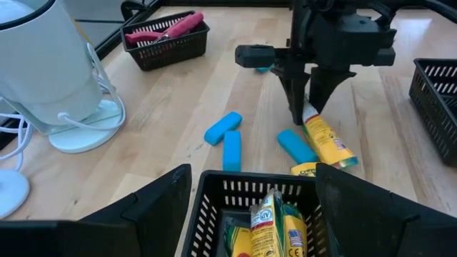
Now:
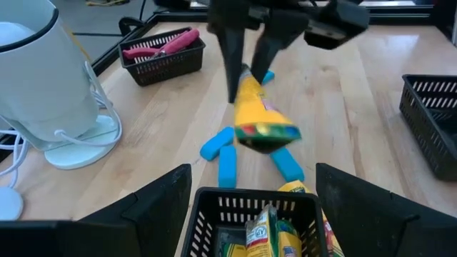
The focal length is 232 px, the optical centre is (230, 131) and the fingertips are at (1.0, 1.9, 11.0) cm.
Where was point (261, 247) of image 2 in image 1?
[266, 230]
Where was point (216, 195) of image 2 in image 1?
[220, 179]
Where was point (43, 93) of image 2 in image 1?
[45, 75]
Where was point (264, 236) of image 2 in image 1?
[269, 219]
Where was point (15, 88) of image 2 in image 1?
[16, 68]
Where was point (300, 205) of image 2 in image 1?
[306, 189]
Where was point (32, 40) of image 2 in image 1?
[32, 18]
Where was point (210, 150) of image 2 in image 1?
[214, 135]
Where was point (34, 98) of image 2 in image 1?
[36, 79]
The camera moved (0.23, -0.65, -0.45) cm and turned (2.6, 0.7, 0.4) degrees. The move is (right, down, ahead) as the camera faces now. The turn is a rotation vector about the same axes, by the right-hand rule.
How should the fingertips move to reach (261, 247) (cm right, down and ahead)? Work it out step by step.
Match in image 1: (266, 230)
Lens distortion: small
Without the rotation = (266, 230) rotated by (-2.6, -0.7, -0.4) degrees = (265, 242)
Disparity in y = 242 - 247 = -5 px, too small to triangulate
Depth ≈ 19.7 cm
Right of the camera ≈ 2.7 cm
Down from the camera ≈ 10.0 cm
Offset = (right, down, depth) - fingertips = (2.7, 10.0, 19.7) - (1.0, 1.9, 11.0) = (1.7, 8.1, 8.7) cm
Would the fingertips close on that exact spot? no
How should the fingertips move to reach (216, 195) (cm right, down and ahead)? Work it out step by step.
Match in image 1: (220, 179)
Lens distortion: small
Without the rotation = (220, 179) rotated by (-2.6, -0.7, -0.4) degrees = (217, 190)
Disparity in y = 190 - 195 = -5 px, too small to triangulate
Depth ≈ 22.7 cm
Right of the camera = (x - centre x) × depth / focal length = (216 - 230) × 22.7 / 232 = -1.4 cm
Down from the camera = (y - centre y) × depth / focal length = (195 - 131) × 22.7 / 232 = 6.3 cm
Offset = (right, down, depth) - fingertips = (-1.4, 6.3, 22.7) - (1.0, 1.9, 11.0) = (-2.4, 4.4, 11.7) cm
Would the fingertips close on that exact spot? no
